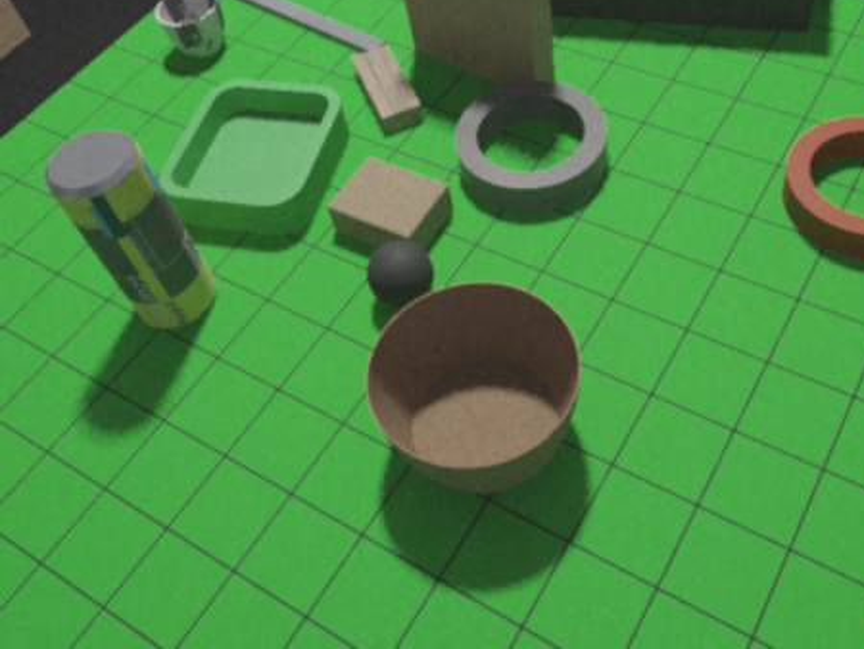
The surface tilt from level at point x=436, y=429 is 0°.
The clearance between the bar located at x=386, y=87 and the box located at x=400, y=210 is 4.8 centimeters.
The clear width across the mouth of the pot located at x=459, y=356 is 11.2 centimeters.
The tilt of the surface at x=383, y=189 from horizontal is 0°.
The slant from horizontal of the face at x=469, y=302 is 82°.
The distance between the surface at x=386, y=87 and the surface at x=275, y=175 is 11.0 centimeters.
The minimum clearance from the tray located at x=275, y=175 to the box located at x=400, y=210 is 2.1 centimeters.
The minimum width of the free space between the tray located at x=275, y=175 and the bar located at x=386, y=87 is 2.4 centimeters.
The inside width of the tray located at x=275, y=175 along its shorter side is 9.2 centimeters.
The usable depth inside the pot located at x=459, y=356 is 5.9 centimeters.
